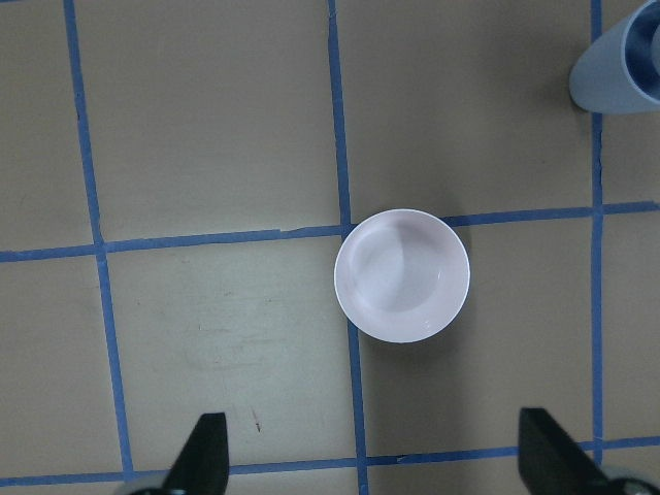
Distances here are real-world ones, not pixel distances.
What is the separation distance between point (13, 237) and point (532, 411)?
0.496 m

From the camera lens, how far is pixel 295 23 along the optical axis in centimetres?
43.8

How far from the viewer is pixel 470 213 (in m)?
0.458

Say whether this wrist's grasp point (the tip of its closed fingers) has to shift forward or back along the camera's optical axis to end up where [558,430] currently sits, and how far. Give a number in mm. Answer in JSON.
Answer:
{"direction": "back", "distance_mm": 32}

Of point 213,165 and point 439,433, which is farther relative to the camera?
point 439,433

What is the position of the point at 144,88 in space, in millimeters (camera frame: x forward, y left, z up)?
(447, 176, 151)

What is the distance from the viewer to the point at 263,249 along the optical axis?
464mm

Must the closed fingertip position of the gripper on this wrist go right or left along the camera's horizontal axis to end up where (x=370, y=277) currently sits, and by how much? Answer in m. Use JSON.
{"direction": "right", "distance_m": 0.024}

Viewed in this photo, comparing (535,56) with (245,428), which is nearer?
(535,56)

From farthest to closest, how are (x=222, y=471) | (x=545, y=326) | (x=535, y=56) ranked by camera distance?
(x=545, y=326)
(x=535, y=56)
(x=222, y=471)

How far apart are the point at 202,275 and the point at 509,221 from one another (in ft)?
0.990

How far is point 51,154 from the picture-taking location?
455 millimetres

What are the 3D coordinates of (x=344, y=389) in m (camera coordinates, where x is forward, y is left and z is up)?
(0.480, -0.012, -0.140)

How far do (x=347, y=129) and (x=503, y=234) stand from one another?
0.180 metres

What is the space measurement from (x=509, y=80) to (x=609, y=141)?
11.1 centimetres

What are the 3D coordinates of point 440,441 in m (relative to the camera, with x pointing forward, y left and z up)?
(0.485, -0.110, -0.195)

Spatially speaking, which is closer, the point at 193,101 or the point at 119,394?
the point at 193,101

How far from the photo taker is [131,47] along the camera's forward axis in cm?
44.3

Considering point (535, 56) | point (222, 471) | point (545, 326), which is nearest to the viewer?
point (222, 471)

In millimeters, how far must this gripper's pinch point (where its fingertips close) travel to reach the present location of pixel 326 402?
337

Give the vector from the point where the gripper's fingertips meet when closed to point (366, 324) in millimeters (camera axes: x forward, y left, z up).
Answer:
(286, -19, -12)

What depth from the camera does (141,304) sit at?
47.2cm

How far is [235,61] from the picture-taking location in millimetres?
443

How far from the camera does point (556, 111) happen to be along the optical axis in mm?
445

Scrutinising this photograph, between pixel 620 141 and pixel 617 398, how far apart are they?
0.830 ft

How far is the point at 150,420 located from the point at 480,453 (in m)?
0.337

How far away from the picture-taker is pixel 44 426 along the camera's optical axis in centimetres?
48.8
